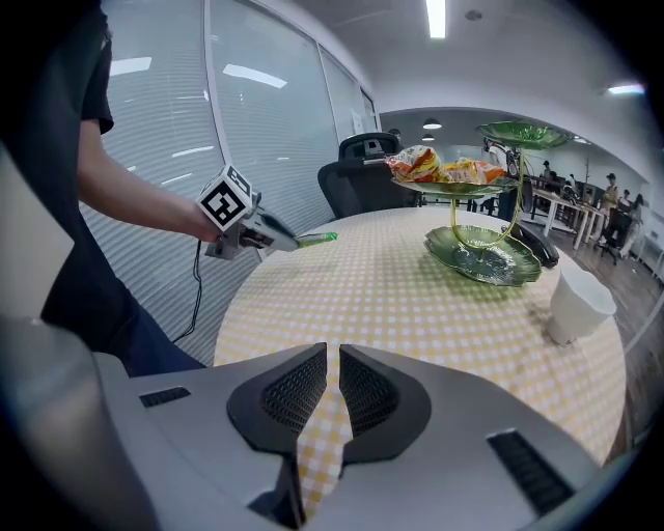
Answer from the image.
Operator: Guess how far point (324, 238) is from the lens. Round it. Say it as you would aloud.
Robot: thirty-two centimetres
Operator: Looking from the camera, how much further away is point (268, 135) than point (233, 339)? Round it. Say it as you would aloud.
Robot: thirty-nine centimetres
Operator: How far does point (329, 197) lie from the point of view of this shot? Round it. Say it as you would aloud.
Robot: seventy-five centimetres
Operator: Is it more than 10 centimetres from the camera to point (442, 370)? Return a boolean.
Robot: false
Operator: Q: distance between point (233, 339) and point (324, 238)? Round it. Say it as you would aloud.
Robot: twenty-six centimetres
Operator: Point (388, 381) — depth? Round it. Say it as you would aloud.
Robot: six centimetres
